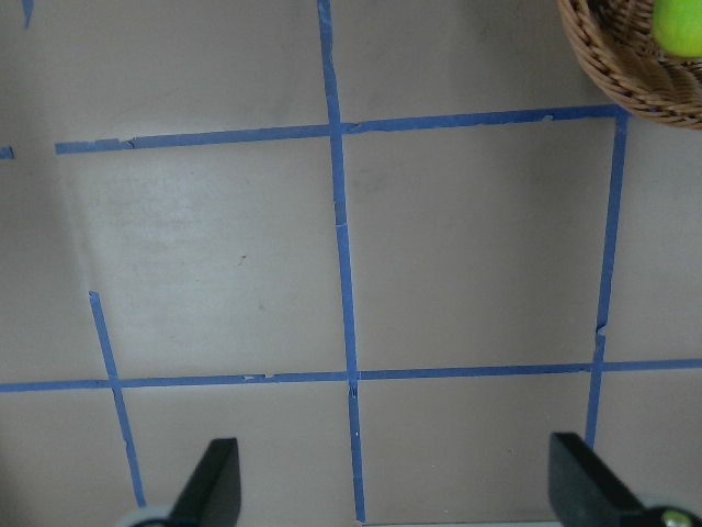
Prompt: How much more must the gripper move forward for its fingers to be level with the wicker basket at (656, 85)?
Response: 9.0in

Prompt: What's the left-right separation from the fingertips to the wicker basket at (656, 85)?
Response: 8.2in right

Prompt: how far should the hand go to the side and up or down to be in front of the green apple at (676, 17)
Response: 7.9in right, 7.9in up

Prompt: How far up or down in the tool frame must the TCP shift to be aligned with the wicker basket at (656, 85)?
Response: 6.4in up

